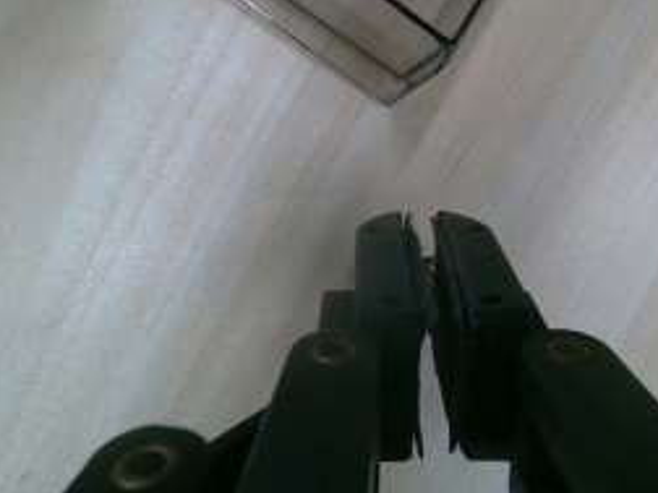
Tell me if pixel (223, 165) is beyond 70 millimetres from the camera.
a. No
b. Yes
b
Depth of pixel (588, 32) from the viewer?
a. 210 millimetres
b. 129 millimetres
b
What's the depth to pixel (612, 337)?
a. 255 millimetres
b. 133 millimetres
b
